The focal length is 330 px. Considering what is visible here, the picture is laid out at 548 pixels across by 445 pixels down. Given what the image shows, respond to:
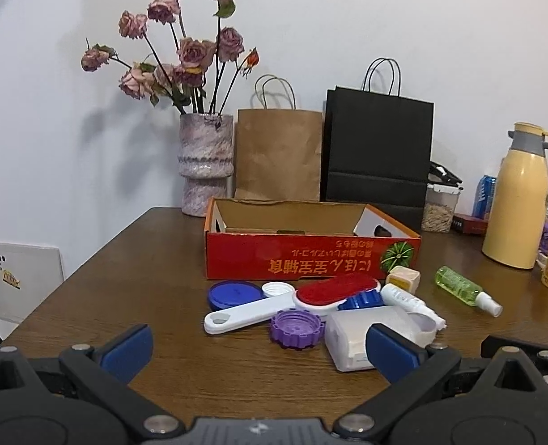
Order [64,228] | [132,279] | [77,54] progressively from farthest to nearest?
[64,228] > [77,54] > [132,279]

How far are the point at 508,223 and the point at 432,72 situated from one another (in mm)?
468

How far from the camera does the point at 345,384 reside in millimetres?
273

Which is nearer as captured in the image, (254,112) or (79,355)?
(79,355)

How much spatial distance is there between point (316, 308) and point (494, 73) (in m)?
0.943

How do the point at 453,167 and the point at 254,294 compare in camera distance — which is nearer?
the point at 254,294

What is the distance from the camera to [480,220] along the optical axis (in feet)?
2.722

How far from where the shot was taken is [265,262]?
1.514ft

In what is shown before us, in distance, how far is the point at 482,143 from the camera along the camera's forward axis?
0.847m

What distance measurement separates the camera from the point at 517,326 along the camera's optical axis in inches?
14.41

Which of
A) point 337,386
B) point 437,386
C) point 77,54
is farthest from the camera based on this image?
point 77,54

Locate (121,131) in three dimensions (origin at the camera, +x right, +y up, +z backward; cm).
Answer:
(-41.4, 25.5, -82.1)

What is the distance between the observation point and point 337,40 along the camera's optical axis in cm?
77.0

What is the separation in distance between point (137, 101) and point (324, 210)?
1.858 feet

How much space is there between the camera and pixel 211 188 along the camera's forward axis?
762mm

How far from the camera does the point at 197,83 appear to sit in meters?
0.641

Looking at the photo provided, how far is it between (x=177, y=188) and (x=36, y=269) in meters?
0.595

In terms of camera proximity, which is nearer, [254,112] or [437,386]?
[437,386]

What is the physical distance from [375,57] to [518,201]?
50.6 centimetres

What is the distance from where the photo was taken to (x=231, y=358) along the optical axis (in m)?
0.301

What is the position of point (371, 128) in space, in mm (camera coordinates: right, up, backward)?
(227, 221, -732)

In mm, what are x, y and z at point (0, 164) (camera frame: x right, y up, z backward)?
(-901, 213, -819)

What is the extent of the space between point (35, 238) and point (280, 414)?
40.66 inches
